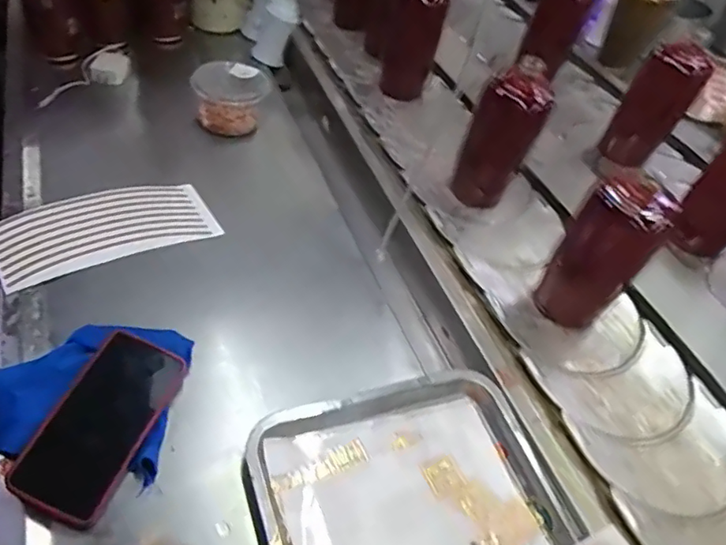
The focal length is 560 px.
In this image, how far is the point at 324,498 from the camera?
0.485m

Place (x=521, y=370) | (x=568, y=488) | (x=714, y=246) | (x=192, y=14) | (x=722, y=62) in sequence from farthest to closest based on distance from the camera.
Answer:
(x=722, y=62) → (x=192, y=14) → (x=714, y=246) → (x=521, y=370) → (x=568, y=488)

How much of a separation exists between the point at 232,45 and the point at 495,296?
683mm

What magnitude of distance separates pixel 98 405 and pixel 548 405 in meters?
0.430

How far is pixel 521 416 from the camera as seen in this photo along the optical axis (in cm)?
56.5

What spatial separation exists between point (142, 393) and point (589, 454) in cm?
42.0

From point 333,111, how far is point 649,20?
24.72 inches

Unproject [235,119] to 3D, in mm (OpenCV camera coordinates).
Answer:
(-192, -229, 829)

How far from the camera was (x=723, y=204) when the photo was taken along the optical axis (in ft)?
2.494

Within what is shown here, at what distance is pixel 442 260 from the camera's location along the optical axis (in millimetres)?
688

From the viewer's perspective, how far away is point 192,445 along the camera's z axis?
49.2 centimetres

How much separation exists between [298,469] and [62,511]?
0.649 ft

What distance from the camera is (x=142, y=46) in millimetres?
927

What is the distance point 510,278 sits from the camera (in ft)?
2.295

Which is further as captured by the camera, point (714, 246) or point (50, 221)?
point (714, 246)

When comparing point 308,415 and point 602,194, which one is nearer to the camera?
point 308,415

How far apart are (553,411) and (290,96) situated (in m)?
0.667

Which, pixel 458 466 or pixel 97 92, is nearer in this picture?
pixel 458 466

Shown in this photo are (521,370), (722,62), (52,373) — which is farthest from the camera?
(722,62)

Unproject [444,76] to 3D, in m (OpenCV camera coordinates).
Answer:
(0.142, -0.350, 1.037)

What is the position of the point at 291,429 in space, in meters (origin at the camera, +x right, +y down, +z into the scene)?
(-0.067, 0.145, 0.513)

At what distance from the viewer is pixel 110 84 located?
2.795 ft

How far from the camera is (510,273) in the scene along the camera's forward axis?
2.308ft
